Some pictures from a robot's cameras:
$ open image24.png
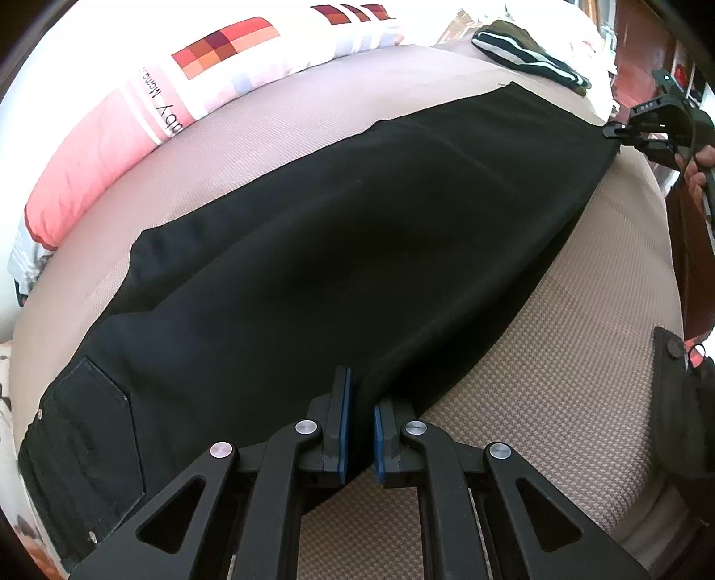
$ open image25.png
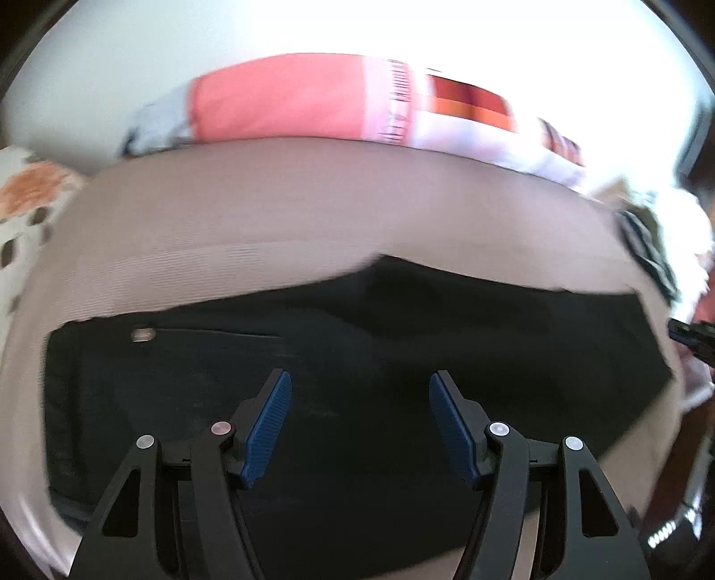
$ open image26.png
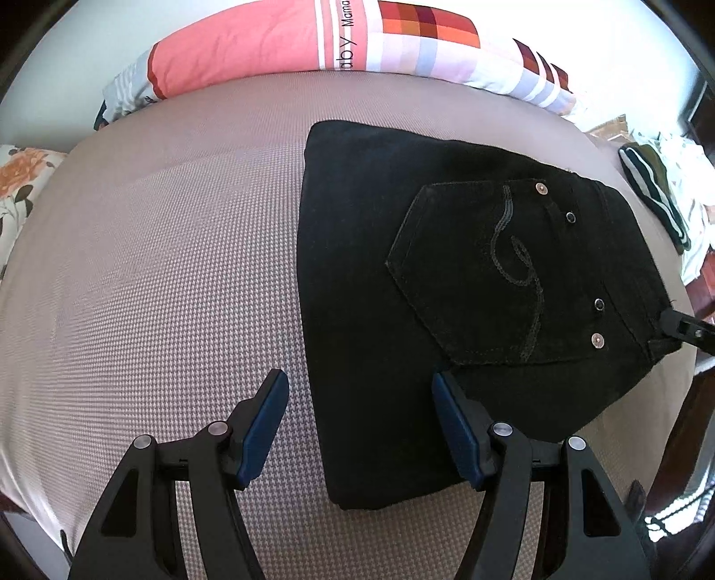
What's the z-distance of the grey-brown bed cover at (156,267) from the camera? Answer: approx. 15.1 cm
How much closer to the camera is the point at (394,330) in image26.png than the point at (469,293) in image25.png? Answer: 11.9 cm
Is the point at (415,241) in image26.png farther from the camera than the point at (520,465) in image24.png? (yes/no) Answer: yes
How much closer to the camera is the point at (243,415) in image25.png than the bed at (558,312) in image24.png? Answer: 4.8 cm
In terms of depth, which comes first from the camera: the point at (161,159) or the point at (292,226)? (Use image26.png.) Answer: the point at (292,226)
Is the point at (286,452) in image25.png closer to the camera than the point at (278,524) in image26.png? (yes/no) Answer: no
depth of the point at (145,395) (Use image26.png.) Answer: approx. 11.4 cm
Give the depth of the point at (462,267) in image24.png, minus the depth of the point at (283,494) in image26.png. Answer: 4.5 cm
